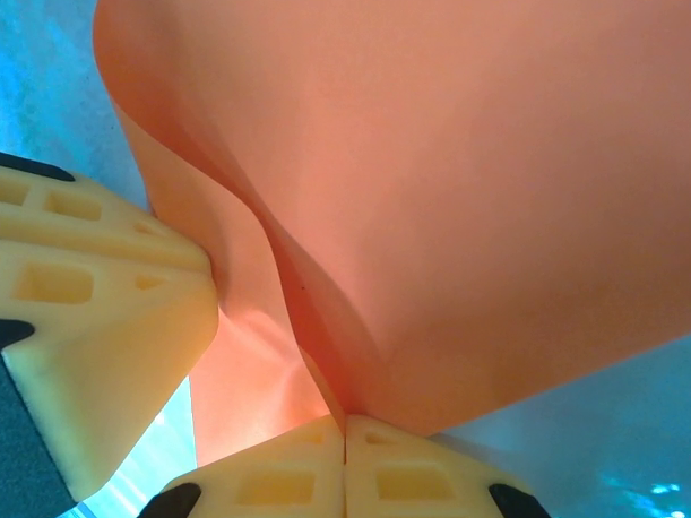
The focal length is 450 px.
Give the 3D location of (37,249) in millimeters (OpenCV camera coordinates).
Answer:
(-51, -2, 73)

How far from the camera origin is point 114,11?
8.3 cm

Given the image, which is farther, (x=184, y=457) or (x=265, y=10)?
(x=184, y=457)

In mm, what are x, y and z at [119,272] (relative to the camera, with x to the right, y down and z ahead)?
(-40, 2, 77)

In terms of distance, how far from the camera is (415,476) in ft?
0.230

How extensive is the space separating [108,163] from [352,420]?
82mm

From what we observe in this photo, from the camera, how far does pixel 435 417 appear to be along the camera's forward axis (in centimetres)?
7.6

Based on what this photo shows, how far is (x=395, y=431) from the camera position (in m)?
0.080

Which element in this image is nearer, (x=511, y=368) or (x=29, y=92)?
(x=511, y=368)

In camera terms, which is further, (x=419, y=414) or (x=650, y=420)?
(x=419, y=414)

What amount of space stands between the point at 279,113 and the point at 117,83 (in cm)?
4.2

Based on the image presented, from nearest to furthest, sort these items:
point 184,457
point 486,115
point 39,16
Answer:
point 486,115
point 39,16
point 184,457

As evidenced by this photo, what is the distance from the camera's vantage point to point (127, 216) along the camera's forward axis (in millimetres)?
92

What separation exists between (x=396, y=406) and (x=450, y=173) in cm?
4.4

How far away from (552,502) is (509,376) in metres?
0.025

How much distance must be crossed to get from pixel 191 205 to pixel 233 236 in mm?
12

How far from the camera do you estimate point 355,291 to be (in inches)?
2.97

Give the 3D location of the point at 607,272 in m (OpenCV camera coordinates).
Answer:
(0.032, 0.002, 0.054)

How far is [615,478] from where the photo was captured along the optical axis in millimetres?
63

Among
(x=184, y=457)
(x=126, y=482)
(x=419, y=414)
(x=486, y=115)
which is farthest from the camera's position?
(x=126, y=482)

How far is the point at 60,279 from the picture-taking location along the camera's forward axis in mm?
72

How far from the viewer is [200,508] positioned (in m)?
0.058
